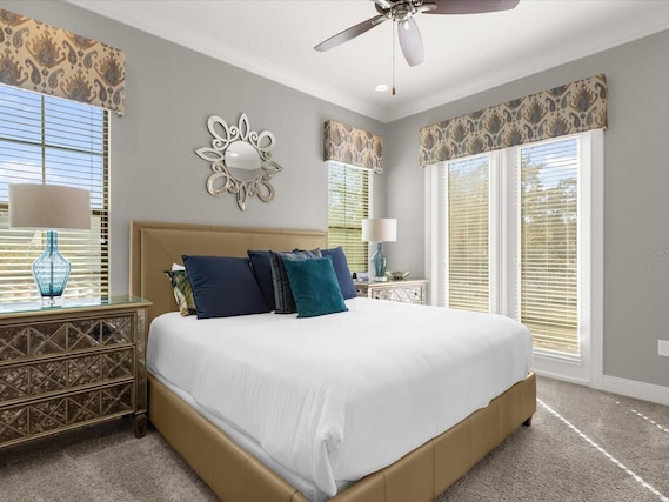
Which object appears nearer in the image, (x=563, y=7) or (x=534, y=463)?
(x=534, y=463)

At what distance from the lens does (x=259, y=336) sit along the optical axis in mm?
1881

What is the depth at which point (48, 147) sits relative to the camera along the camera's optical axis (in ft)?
8.10

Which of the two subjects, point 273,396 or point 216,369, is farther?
point 216,369

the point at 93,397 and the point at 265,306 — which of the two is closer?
the point at 93,397

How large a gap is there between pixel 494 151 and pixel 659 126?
1252 millimetres

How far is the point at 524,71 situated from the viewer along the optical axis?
366 cm

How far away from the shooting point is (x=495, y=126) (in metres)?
3.83

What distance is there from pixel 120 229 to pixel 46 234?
1.48 ft

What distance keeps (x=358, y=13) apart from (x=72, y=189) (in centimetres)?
228

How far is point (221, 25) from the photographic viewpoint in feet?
9.80

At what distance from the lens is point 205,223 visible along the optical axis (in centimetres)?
319

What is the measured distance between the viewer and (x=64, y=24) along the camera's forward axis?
8.17 ft

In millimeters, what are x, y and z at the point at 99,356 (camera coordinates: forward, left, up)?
(2137, 1321, -594)

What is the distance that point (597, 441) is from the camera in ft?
7.62

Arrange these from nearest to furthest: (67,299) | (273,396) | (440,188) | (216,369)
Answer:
1. (273,396)
2. (216,369)
3. (67,299)
4. (440,188)

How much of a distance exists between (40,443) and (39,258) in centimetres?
107

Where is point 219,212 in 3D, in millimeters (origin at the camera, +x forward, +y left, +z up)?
(3286, 987, 332)

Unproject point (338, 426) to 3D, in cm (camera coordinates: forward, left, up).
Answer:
(123, -1, -56)

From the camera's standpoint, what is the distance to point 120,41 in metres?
2.73

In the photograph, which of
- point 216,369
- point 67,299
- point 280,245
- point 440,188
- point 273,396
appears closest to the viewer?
point 273,396

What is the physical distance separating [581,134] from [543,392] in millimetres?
2186

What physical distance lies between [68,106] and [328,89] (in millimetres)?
2443
